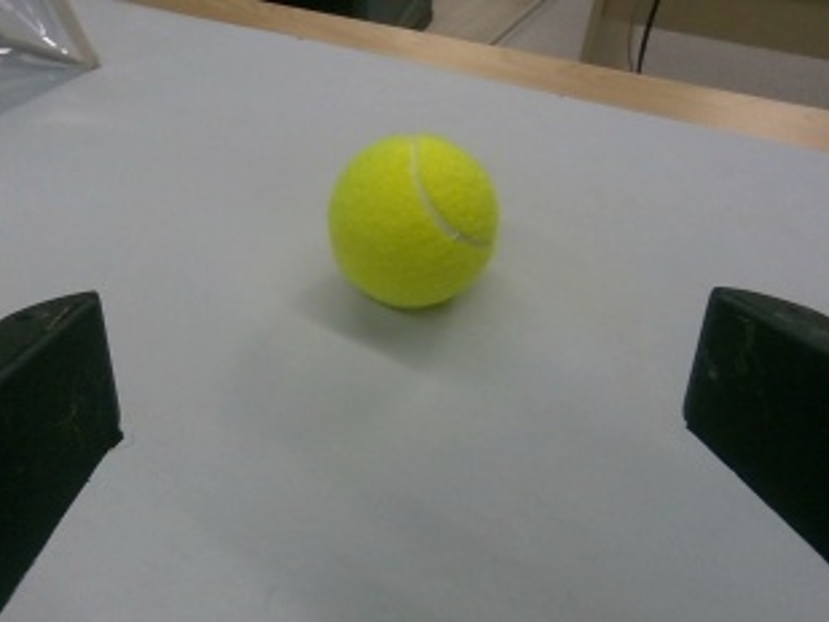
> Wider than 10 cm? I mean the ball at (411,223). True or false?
False
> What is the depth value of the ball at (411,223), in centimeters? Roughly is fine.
Roughly 20 cm.
